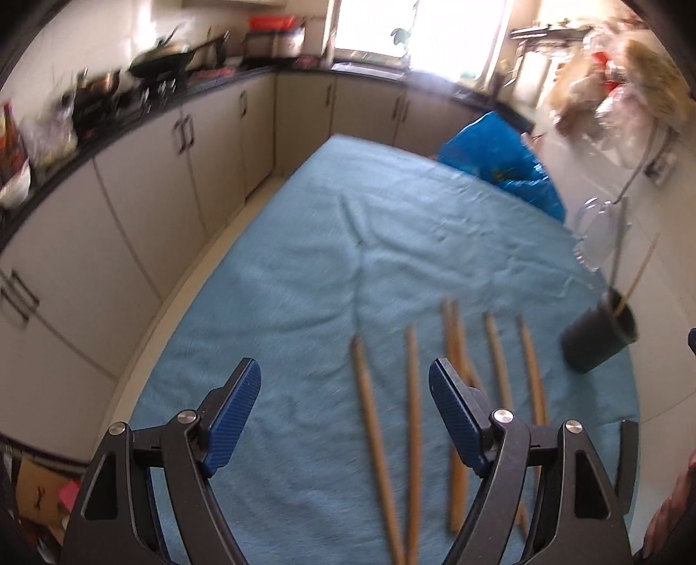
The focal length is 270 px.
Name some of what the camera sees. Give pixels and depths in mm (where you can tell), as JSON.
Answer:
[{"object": "loose chopsticks", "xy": [411, 413], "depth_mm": 204}, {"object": "cup", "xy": [598, 337]}, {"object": "blue cloth", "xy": [305, 261], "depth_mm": 287}]

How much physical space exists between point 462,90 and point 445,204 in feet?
5.38

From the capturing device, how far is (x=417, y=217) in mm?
372

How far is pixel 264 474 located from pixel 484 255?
372mm

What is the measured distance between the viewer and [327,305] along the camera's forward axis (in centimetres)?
25.8

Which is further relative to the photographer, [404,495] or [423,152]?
[423,152]

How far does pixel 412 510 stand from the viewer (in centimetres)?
15.0

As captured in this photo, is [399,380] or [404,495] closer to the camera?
[404,495]

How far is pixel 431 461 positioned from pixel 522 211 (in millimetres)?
523

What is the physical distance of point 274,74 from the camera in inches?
42.68

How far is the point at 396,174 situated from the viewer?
0.44 m

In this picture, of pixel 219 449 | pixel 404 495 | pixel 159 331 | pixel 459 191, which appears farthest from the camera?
pixel 159 331

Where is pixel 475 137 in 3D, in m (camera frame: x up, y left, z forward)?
(0.445, -0.377, 0.614)

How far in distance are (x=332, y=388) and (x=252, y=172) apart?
149.4cm

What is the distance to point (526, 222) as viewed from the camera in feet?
1.44

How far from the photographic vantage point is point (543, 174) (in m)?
0.53

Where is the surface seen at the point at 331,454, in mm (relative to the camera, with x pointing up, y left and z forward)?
(-124, 11, 176)

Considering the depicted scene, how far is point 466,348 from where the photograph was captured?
251mm
